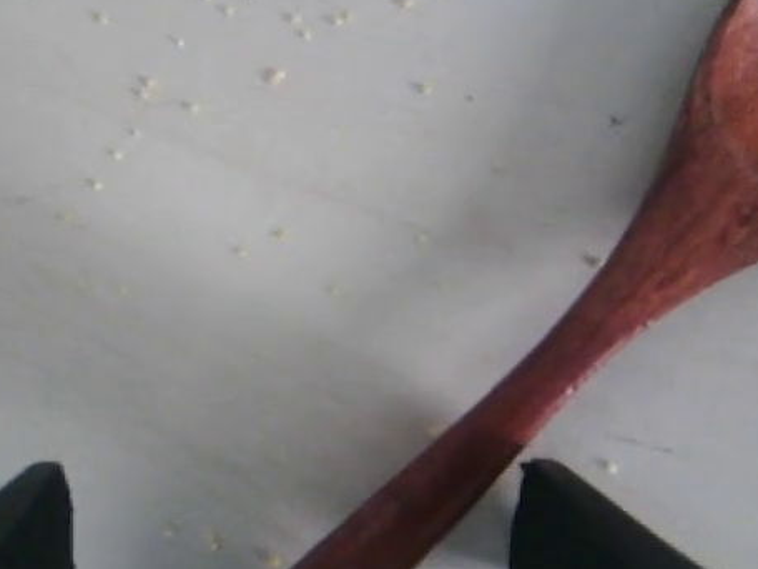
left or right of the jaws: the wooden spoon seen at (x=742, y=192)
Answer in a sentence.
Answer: The side of the gripper that the wooden spoon seen at (x=742, y=192) is on is the right.
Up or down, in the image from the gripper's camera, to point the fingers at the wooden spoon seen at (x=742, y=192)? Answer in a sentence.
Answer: Going by the hand-eye camera, the hand must shift toward the wooden spoon seen at (x=742, y=192) up.
